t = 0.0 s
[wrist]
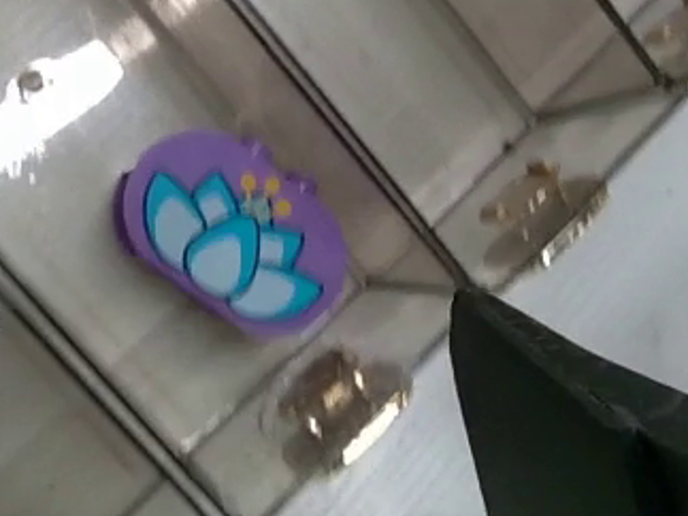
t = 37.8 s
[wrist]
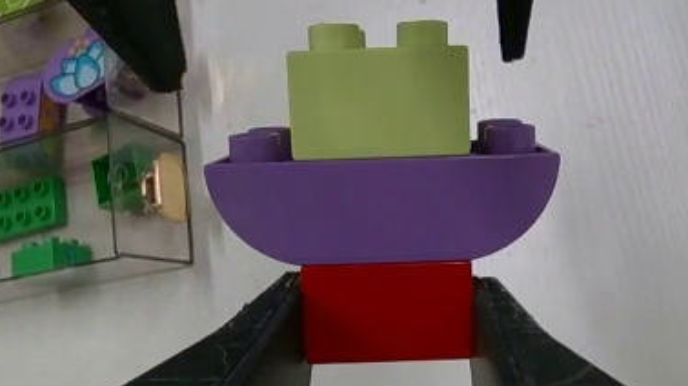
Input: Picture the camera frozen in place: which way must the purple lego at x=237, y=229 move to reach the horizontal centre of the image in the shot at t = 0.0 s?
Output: right
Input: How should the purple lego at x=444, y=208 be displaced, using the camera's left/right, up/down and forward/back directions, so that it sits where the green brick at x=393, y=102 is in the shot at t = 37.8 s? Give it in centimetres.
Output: left: 0.9 cm; up: 1.9 cm; back: 0.3 cm
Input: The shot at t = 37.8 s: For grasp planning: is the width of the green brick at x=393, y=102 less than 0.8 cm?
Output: no
